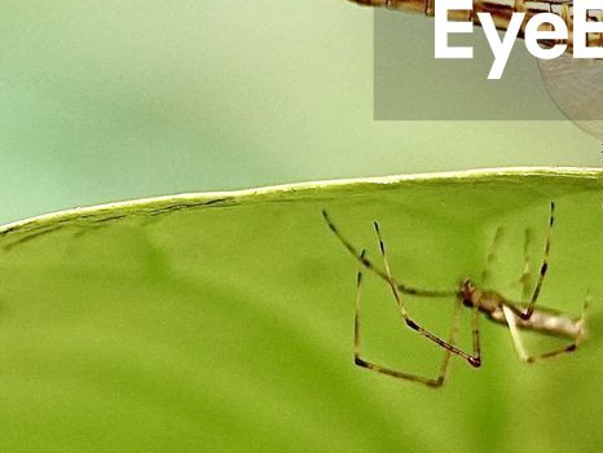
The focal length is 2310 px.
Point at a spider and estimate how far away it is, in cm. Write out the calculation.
Pixel: (469, 300)
Endpoints: (356, 300), (585, 320)
Apparent span = sqrt((585 - 356)^2 + (320 - 300)^2) = 230 px
Actual span ≈ 1.4 cm
Distance from the camera = focal length * actual span / apparent span = 2310 * 1.4 / 230 = 14.1 cm
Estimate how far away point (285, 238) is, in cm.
13.2
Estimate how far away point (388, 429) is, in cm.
14.1
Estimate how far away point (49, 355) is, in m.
0.14
